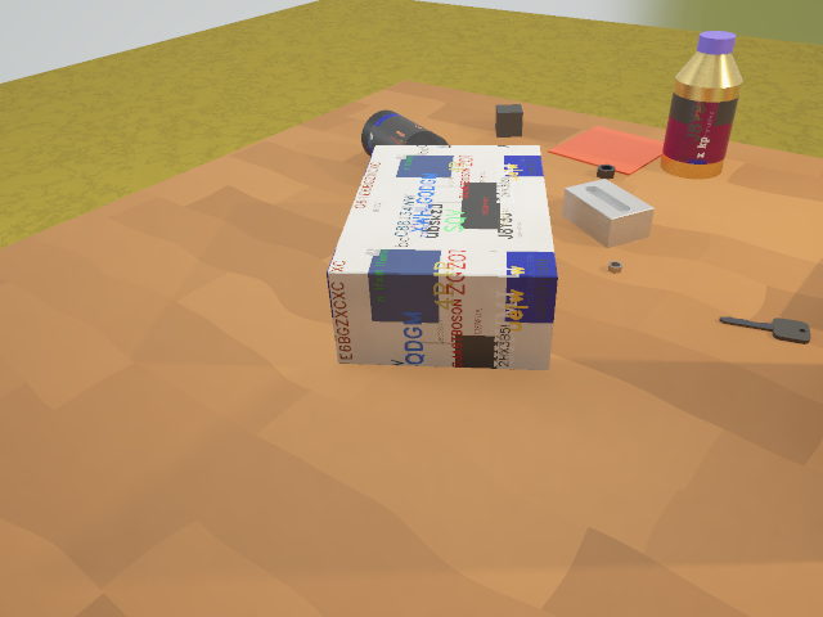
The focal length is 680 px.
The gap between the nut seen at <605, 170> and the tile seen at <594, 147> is 0.6 centimetres.
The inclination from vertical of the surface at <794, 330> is 89 deg.
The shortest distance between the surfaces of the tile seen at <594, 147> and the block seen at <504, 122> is 4.8 centimetres.
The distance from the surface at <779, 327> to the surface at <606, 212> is 15.6 centimetres.
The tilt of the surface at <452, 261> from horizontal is 0 deg.
